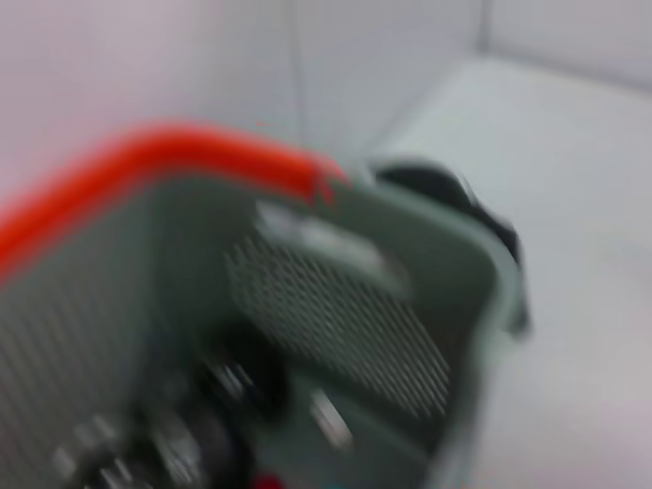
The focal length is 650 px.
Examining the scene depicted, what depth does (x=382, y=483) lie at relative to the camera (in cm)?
44.8

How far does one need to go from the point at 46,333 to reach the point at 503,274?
0.849 ft

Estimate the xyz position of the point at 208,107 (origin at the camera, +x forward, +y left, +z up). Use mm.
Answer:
(456, 82, 96)

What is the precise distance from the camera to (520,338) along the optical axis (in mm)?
539

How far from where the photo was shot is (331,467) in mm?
458

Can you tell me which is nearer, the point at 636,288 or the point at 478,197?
the point at 636,288

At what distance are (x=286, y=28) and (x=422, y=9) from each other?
215 millimetres

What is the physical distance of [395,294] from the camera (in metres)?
0.391

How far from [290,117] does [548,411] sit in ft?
0.997

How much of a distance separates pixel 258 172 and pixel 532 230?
33.7 centimetres

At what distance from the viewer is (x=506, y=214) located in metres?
0.656

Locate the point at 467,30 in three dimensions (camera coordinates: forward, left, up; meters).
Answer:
(0.766, -0.164, 0.248)

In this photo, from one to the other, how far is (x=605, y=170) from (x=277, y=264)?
0.431 meters

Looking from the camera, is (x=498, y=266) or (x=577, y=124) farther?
(x=577, y=124)

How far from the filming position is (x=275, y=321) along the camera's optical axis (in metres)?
0.470

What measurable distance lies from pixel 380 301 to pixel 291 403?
0.139 m

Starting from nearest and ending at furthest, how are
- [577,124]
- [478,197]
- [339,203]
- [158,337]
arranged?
[339,203], [158,337], [478,197], [577,124]

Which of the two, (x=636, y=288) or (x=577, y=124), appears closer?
(x=636, y=288)

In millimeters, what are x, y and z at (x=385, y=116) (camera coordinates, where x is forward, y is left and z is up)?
(671, -61, 132)

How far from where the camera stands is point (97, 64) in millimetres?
374

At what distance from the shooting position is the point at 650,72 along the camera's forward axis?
2.462ft

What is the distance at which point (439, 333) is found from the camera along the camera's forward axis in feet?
1.261

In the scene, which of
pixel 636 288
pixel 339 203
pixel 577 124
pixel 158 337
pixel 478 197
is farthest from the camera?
pixel 577 124
